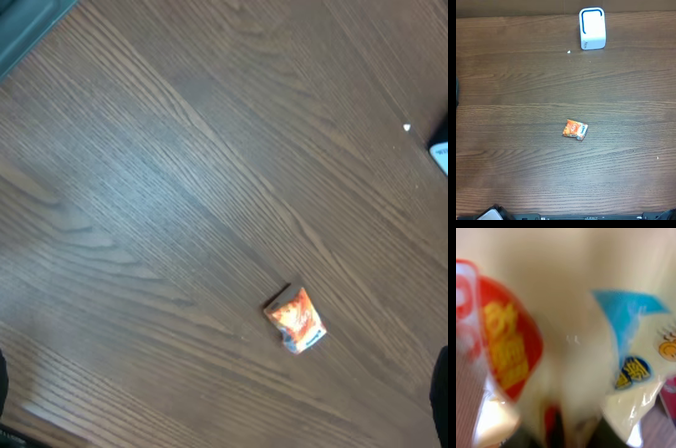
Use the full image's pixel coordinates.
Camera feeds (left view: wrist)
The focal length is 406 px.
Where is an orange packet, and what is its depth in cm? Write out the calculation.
Location: (295, 319)
Opposite edges: (280, 293), (312, 345)
Span in the image = sqrt((312 - 280)^2 + (345 - 293)^2) = 61 px
True span: about 7.8 cm
Distance from the camera = focal length * true span / span in the image = 406 * 7.8 / 61 = 51.9 cm
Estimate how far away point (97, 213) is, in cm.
40.4
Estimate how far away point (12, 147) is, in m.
0.36
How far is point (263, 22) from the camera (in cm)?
45.0
